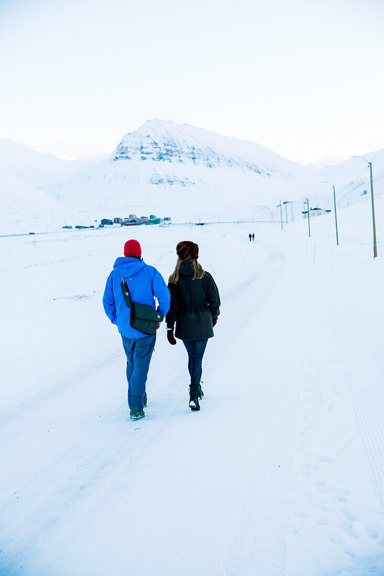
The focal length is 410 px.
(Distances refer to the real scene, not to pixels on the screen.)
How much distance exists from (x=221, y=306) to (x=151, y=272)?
7050mm

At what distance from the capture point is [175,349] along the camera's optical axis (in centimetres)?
811

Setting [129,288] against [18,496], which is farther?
[129,288]

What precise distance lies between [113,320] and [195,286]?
1.11m

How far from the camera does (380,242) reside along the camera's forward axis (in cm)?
3309

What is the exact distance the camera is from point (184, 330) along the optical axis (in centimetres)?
503

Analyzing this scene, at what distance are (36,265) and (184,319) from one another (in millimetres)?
25125

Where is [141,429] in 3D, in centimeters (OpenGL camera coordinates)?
(-58, -164, -470)

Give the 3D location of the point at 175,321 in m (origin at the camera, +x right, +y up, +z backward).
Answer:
(-0.21, -0.42, -5.15)

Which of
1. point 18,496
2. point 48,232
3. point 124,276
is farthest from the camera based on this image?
point 48,232

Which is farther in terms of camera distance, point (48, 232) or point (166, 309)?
point (48, 232)

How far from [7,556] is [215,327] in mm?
6835

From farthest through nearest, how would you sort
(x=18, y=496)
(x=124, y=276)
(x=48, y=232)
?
(x=48, y=232) → (x=124, y=276) → (x=18, y=496)

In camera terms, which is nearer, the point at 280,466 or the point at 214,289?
the point at 280,466

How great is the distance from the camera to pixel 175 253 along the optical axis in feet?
99.8

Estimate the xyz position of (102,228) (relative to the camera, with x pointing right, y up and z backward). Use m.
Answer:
(-16.73, 11.17, -76.25)

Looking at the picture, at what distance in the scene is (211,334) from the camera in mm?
5148

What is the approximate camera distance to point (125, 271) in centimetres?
477

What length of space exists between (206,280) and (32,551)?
3.24 meters

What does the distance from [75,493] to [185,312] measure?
7.60 feet

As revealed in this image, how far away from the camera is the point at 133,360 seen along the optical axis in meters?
4.96

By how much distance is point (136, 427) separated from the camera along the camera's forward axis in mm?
4766

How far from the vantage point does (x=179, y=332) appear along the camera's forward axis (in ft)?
16.6
